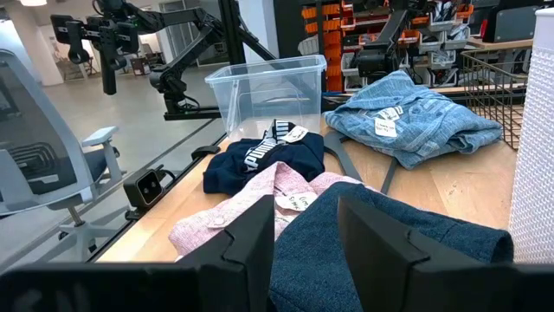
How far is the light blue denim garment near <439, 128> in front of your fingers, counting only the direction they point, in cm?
About 32.1cm along the axis.

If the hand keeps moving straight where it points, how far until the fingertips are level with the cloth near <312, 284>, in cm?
About 4.6cm along the axis.

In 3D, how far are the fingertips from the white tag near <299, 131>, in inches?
About 17.2in straight-line.

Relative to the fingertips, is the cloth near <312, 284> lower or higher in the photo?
In the photo, the cloth near <312, 284> appears lower than the fingertips.

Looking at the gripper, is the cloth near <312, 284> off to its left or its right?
Right, no doubt.

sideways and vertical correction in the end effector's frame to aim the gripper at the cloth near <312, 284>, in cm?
It's 1.2cm right and 8.6cm down.

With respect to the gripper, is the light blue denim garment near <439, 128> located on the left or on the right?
The answer is right.

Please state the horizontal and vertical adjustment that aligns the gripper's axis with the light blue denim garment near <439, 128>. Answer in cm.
It's 23.8cm right and 5.3cm down.

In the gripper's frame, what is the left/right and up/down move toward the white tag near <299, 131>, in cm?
You'd move 2.9cm right and 8.7cm down.

